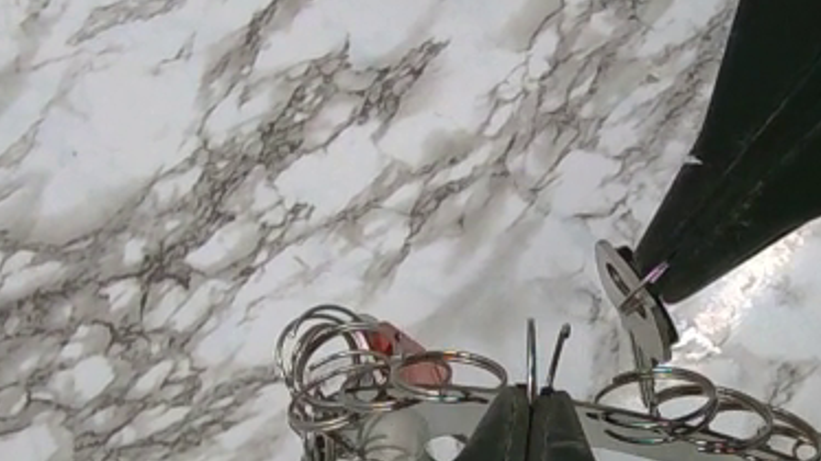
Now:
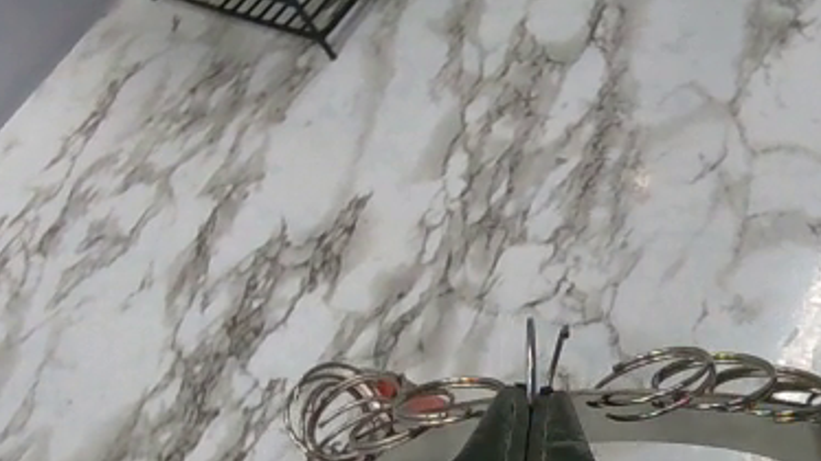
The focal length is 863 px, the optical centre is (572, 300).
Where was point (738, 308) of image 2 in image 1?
[783, 289]
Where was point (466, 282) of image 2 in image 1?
[524, 170]
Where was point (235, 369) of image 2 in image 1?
[262, 179]
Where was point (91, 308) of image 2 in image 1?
[117, 60]
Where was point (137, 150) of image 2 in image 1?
out of view
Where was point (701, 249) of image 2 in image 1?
hidden
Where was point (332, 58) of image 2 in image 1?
out of view
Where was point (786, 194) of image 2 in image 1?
out of view
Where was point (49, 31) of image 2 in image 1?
out of view
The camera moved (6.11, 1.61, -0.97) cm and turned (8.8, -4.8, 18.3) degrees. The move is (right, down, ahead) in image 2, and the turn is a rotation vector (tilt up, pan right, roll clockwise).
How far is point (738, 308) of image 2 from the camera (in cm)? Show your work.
Same point in image 1: (783, 289)
Lens distortion: small
Corrected for the turn = (783, 289) rotated by (-8.8, 4.8, -18.3) degrees = (868, 342)
Disparity in x = 868 − 738 = 130 px
Pixels from centre = 868 − 572 = 296 px
Depth = (focal length × move right − pixels from centre × move ahead) / disparity = (863 × 6.11 − 296 × (-0.97)) / 130 = (5272.93 − (-287.12)) / 130 = 5560.05 / 130 = 42.8 cm
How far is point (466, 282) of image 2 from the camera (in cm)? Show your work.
Same point in image 1: (524, 170)
Lens distortion: small
Corrected for the turn = (524, 170) rotated by (-8.8, 4.8, -18.3) degrees = (578, 311)
Disparity in x = 578 − 466 = 112 px
Pixels from centre = 578 − 572 = 6 px
Depth = (focal length × move right − pixels from centre × move ahead) / disparity = (863 × 6.11 − 6 × (-0.97)) / 112 = (5272.93 − (-5.82)) / 112 = 5278.75 / 112 = 47.1 cm
